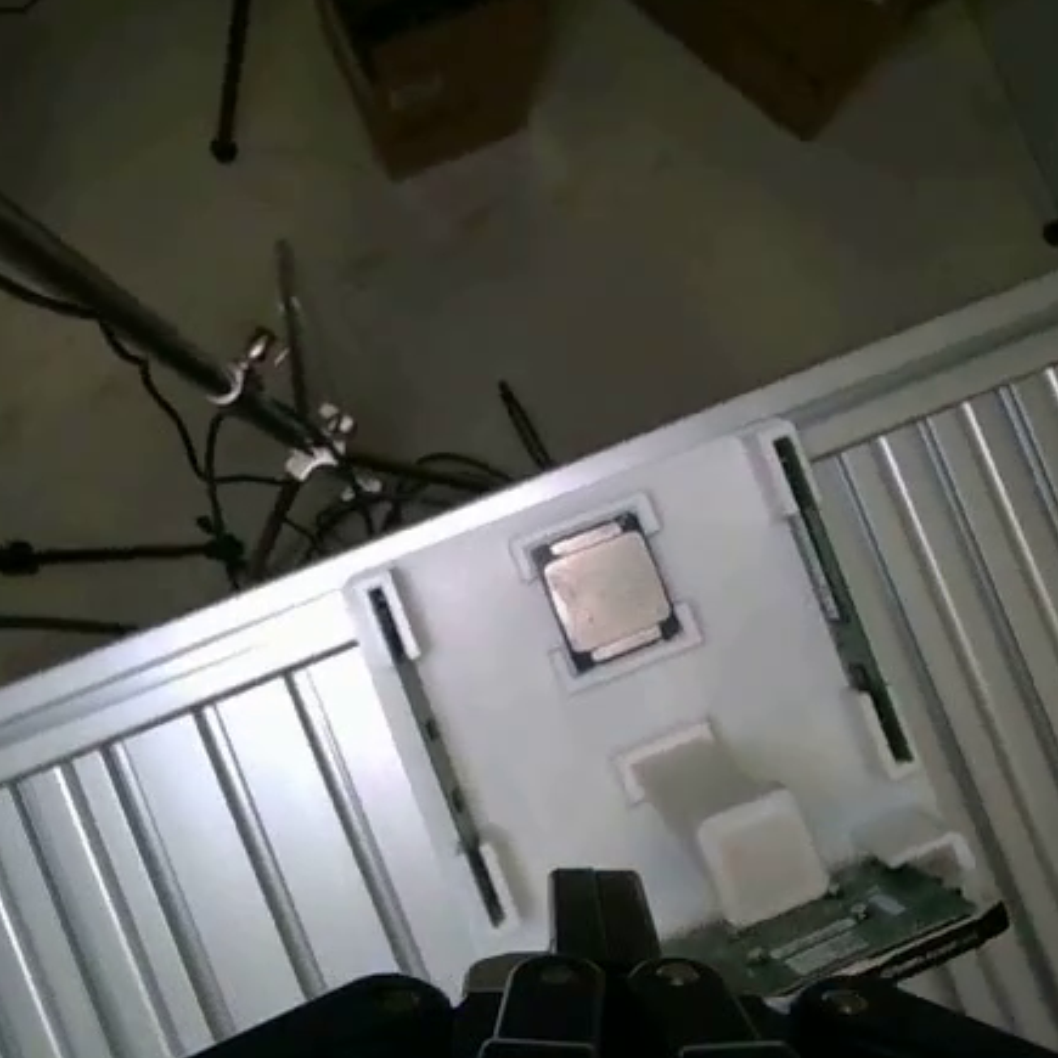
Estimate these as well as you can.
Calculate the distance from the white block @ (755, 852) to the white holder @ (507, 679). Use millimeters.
That's roughly 158 mm.
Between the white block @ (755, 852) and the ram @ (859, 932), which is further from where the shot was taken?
The farther one is the ram.
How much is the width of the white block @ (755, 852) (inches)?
I'd say 1.0 in.
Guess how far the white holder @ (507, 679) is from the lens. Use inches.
The white holder @ (507, 679) sits about 15.0 in away.
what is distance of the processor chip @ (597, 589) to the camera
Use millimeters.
About 372 mm from the camera.
